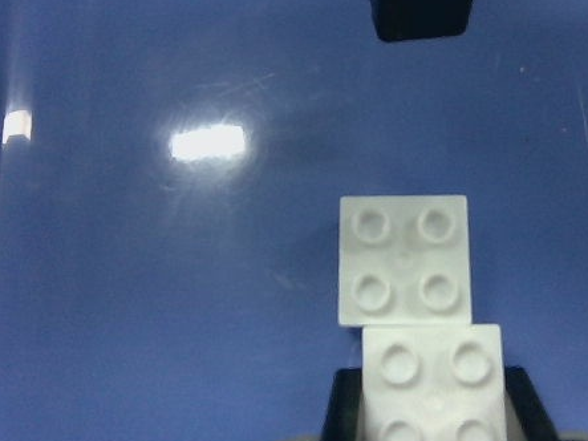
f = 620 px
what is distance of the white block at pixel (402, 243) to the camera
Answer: About 15.0 cm
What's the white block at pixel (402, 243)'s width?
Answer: About 3.1 cm
